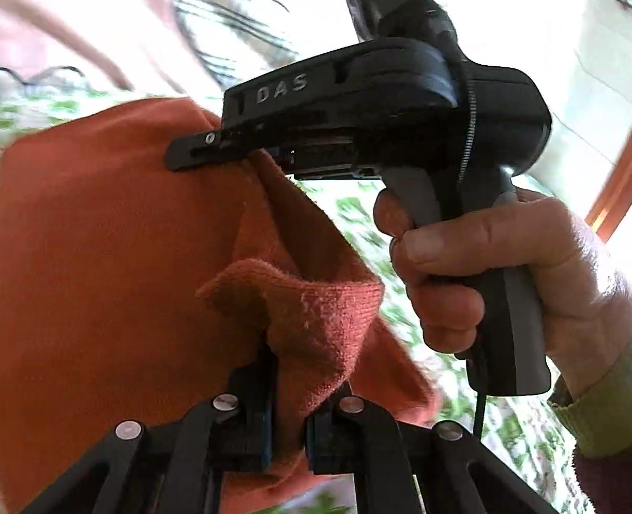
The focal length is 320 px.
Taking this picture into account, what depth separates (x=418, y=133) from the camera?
0.091 metres

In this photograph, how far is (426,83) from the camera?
2.73 inches

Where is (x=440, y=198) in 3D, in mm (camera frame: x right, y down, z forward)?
(43, -20, 103)

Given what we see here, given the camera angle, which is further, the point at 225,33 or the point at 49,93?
the point at 225,33

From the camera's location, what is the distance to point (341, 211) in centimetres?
34.2

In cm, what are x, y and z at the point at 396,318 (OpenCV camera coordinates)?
(6.8, 5.1, 26.0)

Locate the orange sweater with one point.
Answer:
[99,274]

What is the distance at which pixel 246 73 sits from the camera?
1.331 ft

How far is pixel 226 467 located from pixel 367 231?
0.954 ft

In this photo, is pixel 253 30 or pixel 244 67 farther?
pixel 244 67

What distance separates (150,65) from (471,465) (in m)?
0.475

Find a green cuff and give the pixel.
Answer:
(627, 378)

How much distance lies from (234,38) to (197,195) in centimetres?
35.6

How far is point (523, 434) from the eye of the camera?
7.75 inches

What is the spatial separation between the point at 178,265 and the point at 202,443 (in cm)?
7.9

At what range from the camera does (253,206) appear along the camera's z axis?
14.1cm

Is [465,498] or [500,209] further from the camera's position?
[500,209]

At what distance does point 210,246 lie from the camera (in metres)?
0.129

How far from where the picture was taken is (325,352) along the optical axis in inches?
3.41
